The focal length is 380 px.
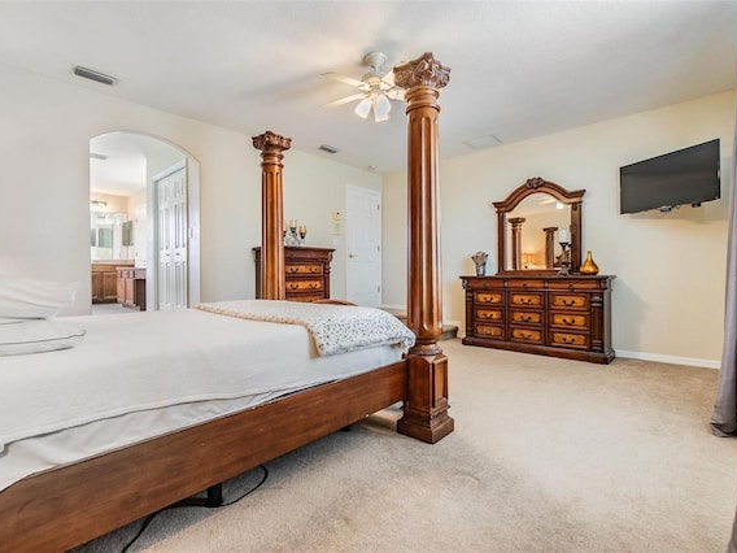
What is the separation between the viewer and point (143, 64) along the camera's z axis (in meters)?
2.96

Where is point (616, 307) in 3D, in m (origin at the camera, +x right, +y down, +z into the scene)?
(2.73, 0.33, 4.20)

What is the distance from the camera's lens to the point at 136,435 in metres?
1.18

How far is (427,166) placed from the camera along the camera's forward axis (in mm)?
2177

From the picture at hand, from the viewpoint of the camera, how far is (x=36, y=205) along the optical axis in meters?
3.13

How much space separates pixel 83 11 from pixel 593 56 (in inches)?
136

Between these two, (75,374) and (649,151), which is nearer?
(75,374)

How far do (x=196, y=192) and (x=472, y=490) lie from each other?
4001 mm

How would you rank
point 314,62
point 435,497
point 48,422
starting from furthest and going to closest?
point 314,62
point 435,497
point 48,422

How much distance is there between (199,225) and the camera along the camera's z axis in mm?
4274

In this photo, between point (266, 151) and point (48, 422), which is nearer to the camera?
point (48, 422)

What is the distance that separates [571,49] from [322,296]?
333cm

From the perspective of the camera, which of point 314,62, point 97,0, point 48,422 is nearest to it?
point 48,422

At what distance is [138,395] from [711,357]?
470cm

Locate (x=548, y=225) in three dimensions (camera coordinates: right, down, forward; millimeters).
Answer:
(2177, -622, 4636)

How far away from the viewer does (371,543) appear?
51.1 inches

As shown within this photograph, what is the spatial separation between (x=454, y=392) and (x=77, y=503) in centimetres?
238

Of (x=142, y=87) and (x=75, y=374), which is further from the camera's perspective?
(x=142, y=87)

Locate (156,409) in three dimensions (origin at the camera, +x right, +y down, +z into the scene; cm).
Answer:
(-67, 42, 122)

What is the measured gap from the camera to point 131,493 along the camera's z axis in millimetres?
1156

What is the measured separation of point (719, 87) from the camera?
3.44 metres

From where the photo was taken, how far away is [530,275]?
14.4 feet

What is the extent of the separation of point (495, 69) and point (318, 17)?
4.79ft
